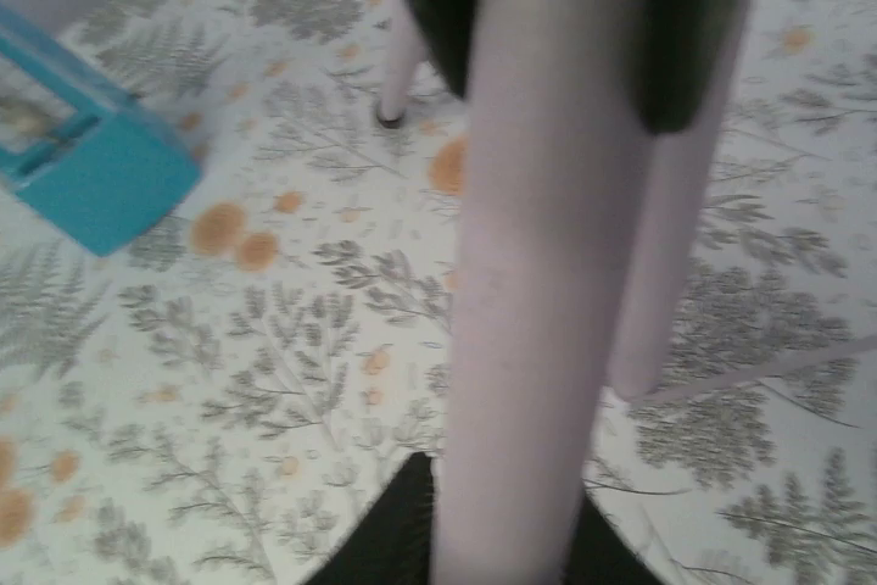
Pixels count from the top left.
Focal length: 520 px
Input: Suppose the picture is reflected across a vertical line. Would the light-blue metronome located at (81, 151) then sit to the right or left of the stand leg located at (558, 134)?
A) left B) right
Output: B
Input: If the camera were level and pointing due north, would the light-blue metronome located at (81, 151) be toward the east or west?
A) east B) west
Output: B
Input: Would the camera flash's light be stronger by the time it reached the light-blue metronome located at (81, 151) than at the stand leg located at (558, 134)?
A) no B) yes
Output: A
